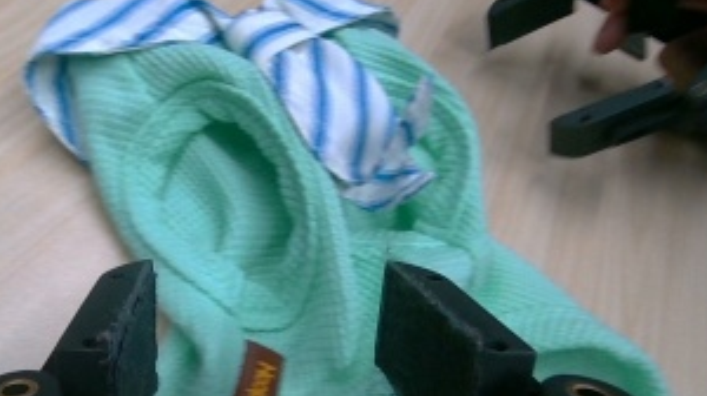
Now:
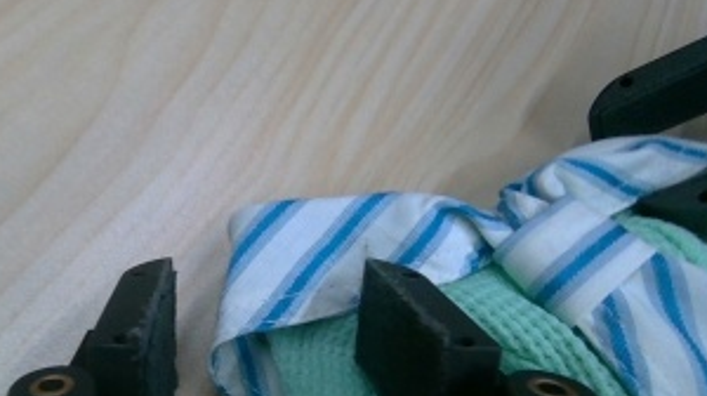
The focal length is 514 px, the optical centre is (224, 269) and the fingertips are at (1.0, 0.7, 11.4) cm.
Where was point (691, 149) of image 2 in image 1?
[367, 2]
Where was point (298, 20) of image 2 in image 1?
out of view
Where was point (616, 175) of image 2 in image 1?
[322, 5]
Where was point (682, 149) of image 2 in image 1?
[361, 0]
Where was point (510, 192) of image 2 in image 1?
[248, 10]
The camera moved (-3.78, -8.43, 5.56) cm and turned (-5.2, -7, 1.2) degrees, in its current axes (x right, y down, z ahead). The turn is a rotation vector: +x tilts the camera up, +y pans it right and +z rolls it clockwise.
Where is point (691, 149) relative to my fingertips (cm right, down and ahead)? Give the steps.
In image 1: (367, 2)
Lens distortion: small
With the camera's turn undone = (367, 2) rotated by (5.2, 7, -1.2) degrees = (441, -78)
Disparity in x = 441 - 691 = -250 px
Pixels from centre = 441 - 224 = 217 px
Depth = (focal length * move right - pixels from centre * move ahead) / disparity = (514 * (-3.78) - 217 * 5.56) / (-250) = (-1942.92 - 1206.52) / (-250) = -3149.44 / (-250) = 12.6 cm
Right of the camera ~ 11.6 cm
Down from the camera ~ -3.0 cm
From the fingertips = (right, down, depth) - fingertips = (11.6, -3.0, 12.6) - (1.0, 0.7, 11.4) = (10.6, -3.7, 1.2) cm
Between the fingers? no
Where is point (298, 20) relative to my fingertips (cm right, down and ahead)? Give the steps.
In image 1: out of view, so can't triangulate
Depth ~ 16.9 cm
Right of the camera = (x - centre x) * depth / focal length = (298 - 224) * 16.9 / 514 = 2.4 cm
Down from the camera = (y - centre y) * depth / focal length = (20 - 269) * 16.9 / 514 = -8.2 cm
From the fingertips = (right, down, depth) - fingertips = (2.4, -8.2, 16.9) - (1.0, 0.7, 11.4) = (1.4, -8.9, 5.5) cm
Between the fingers? no
